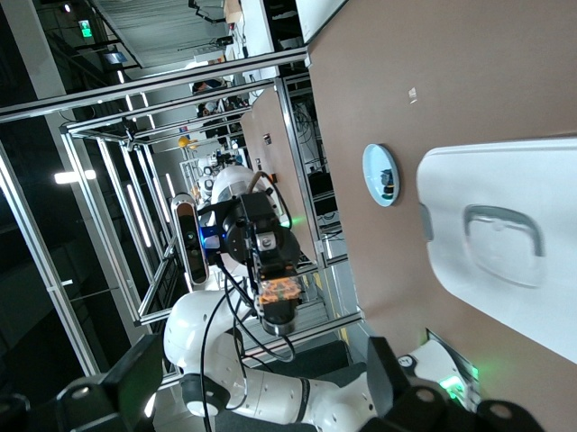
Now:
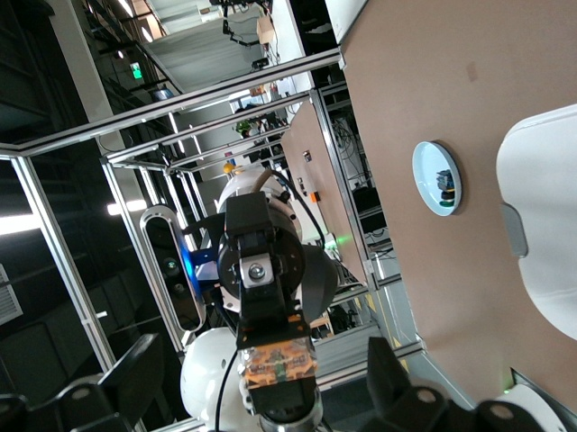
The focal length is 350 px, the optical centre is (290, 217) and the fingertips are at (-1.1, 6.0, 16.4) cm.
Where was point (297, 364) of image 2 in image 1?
[289, 291]
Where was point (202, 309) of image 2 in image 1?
[208, 268]
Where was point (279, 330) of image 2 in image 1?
[281, 273]
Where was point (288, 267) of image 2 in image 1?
[279, 241]
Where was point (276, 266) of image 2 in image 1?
[276, 239]
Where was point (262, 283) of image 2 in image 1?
[269, 249]
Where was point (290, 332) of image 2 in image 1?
[287, 274]
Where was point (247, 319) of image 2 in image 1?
[265, 266]
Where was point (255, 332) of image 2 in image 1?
[268, 274]
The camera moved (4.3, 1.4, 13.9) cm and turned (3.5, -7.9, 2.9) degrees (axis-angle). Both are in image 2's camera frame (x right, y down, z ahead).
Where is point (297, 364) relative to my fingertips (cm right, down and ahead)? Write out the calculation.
Match in image 1: (289, 291)
Lens distortion: small
With the camera's turn undone = (289, 291) rotated by (-3.5, 7.9, -2.9) degrees = (342, 313)
Shift in y = 313 - 364 = -51 px
Pixels from centre = 313 - 217 = 96 px
Depth = (focal length * move down - pixels from centre * move ahead) / shift = (350 * 1.4 - 96 * 13.9) / (-51) = (490 - 1334.4) / (-51) = -844.4 / (-51) = 16.6 cm
Right of the camera = (x - centre x) * depth / focal length = (297 - 290) * 16.6 / 350 = 0.3 cm
Down from the camera = (y - centre y) * depth / focal length = (364 - 217) * 16.6 / 350 = 7.0 cm
Offset = (right, down, depth) - fingertips = (0.3, 7.0, 16.6) - (-1.1, 6.0, 16.4) = (1.4, 1.0, 0.2) cm
Would closing now pinch that exact spot? maybe
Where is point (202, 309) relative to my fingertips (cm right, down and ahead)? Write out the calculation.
Match in image 1: (208, 268)
Lens distortion: small
With the camera's turn undone = (208, 268) rotated by (-3.5, 7.9, -2.9) degrees = (260, 292)
Shift in x = 260 - 202 = 58 px
Pixels from centre = 260 - 290 = -30 px
Depth = (focal length * move right - pixels from centre * move ahead) / shift = (350 * 4.3 - (-30) * 13.9) / 58 = (1505 - (-417)) / 58 = 1922 / 58 = 33.1 cm
Right of the camera = (x - centre x) * depth / focal length = (202 - 290) * 33.1 / 350 = -8.3 cm
Down from the camera = (y - centre y) * depth / focal length = (309 - 217) * 33.1 / 350 = 8.7 cm
Offset = (right, down, depth) - fingertips = (-8.3, 8.7, 33.1) - (-1.1, 6.0, 16.4) = (-7.2, 2.7, 16.7) cm
Would closing now pinch that exact spot? no
